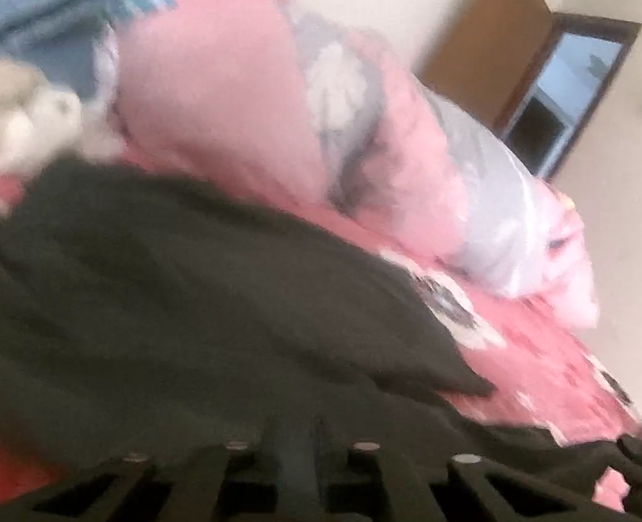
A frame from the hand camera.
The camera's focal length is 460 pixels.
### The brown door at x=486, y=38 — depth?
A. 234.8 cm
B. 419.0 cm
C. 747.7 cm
A. 234.8 cm

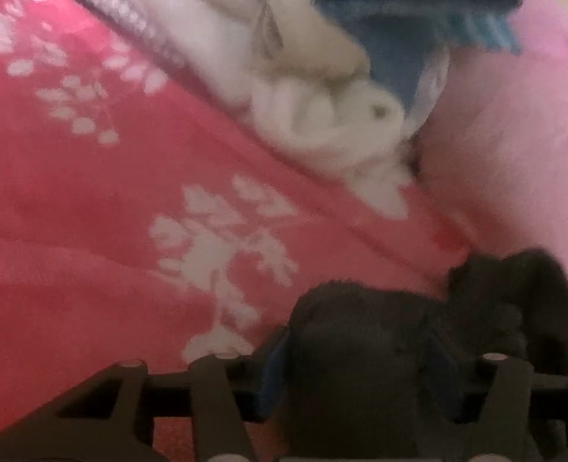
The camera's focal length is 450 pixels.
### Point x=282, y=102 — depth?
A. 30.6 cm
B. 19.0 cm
A. 30.6 cm

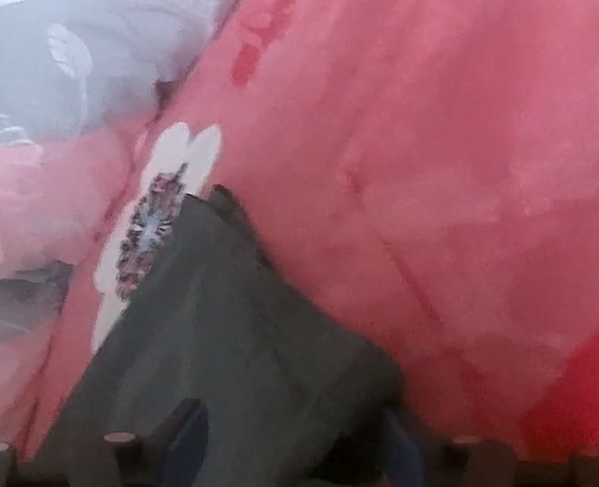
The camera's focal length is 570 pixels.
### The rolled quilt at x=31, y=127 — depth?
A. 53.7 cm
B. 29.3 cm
A. 53.7 cm

